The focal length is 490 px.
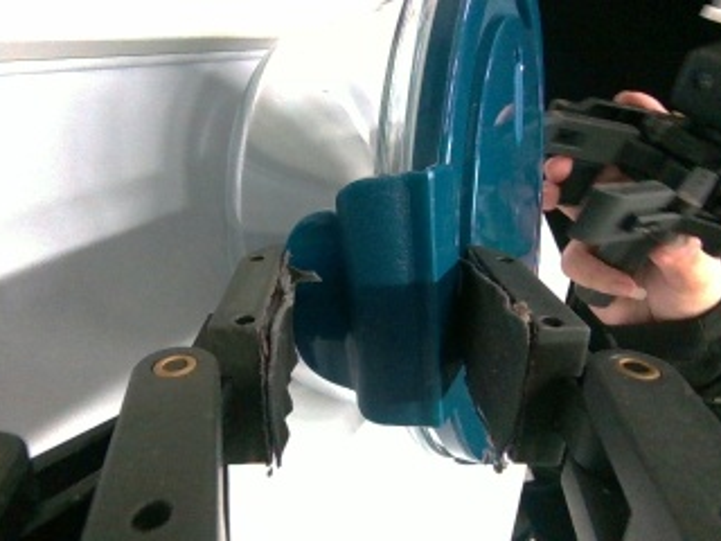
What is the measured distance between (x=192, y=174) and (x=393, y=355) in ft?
0.348

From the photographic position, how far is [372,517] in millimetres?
184

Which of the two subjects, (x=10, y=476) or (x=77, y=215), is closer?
(x=10, y=476)

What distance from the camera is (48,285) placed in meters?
0.115

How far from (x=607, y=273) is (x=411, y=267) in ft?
0.808

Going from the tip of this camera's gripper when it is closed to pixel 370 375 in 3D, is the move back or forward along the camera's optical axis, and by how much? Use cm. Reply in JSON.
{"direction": "back", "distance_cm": 1.9}

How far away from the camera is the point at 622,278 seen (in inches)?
11.50

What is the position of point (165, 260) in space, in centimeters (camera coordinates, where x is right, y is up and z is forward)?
(-5.9, 0.3, 14.4)

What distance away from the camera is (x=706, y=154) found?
0.245m

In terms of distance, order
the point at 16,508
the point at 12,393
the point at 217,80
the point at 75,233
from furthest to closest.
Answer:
the point at 217,80 → the point at 75,233 → the point at 12,393 → the point at 16,508

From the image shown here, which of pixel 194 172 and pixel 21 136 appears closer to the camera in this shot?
pixel 21 136

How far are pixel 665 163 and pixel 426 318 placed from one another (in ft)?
0.741

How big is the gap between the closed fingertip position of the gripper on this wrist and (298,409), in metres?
0.073

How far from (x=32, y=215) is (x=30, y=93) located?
0.035 meters

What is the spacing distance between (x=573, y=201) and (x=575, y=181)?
0.011 metres

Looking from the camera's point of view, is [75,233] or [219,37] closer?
[75,233]

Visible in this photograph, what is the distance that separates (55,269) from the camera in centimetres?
11.8

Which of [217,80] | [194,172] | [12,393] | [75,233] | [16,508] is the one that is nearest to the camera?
[16,508]

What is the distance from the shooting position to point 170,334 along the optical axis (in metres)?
0.138

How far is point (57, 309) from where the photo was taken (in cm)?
11.5

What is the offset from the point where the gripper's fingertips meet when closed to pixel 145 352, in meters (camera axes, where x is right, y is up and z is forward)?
(-0.062, -0.015, 0.017)

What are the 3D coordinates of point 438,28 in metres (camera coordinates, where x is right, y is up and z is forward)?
(0.015, 0.048, 0.098)

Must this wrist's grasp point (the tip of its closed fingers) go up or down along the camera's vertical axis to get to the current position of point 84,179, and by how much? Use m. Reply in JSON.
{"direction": "up", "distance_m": 0.033}

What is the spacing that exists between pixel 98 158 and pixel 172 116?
3.6 centimetres

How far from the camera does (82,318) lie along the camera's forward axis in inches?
4.70

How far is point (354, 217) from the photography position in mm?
89

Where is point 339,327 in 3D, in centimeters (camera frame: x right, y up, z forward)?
(-0.5, -1.2, 10.1)
